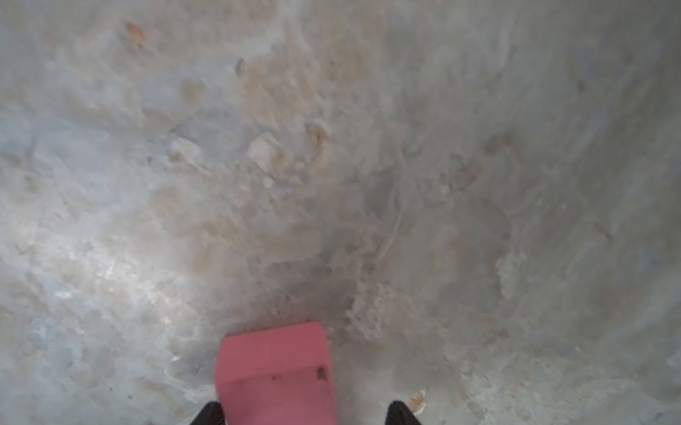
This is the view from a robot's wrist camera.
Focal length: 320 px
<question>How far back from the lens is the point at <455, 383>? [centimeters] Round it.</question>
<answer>11 cm</answer>
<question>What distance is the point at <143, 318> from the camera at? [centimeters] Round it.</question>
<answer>8 cm</answer>
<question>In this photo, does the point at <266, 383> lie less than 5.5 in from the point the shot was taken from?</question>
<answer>yes</answer>
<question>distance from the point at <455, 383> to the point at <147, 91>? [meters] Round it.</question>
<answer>0.12 m</answer>
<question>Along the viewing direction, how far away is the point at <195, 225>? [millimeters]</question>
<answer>72 mm</answer>
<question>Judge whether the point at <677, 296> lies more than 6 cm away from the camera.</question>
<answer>yes</answer>
